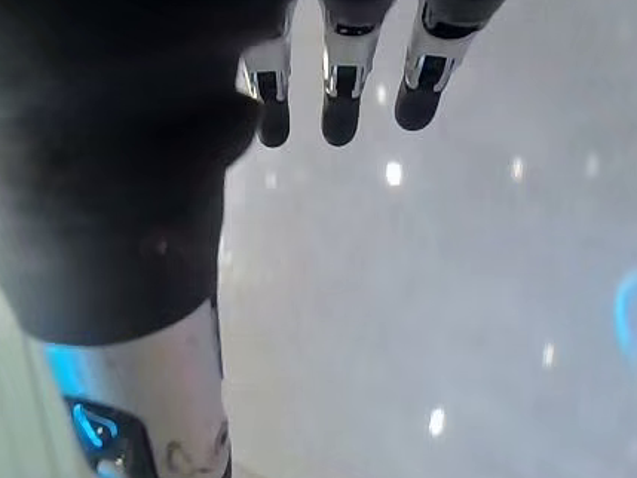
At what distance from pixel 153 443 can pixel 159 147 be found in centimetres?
5.4

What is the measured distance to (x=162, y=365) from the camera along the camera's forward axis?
0.07 m

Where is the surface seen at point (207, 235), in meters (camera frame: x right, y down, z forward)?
(-0.019, -0.001, 0.073)

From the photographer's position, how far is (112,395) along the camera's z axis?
7.1cm

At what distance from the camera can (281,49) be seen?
0.14 m

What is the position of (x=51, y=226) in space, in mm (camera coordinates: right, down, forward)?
(-35, -2, 55)

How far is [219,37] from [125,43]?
11mm

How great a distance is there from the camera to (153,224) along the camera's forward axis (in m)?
0.06

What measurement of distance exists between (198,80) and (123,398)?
0.05 metres

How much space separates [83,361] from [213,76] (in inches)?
1.92

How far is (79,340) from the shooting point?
0.07 m

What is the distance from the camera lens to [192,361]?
0.08 m

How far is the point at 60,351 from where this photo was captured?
69mm

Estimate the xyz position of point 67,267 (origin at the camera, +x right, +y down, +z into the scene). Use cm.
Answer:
(-3.5, 0.4, 5.9)

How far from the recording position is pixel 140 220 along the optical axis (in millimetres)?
59

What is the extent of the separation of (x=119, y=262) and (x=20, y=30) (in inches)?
1.20

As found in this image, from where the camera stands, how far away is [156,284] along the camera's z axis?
65 millimetres
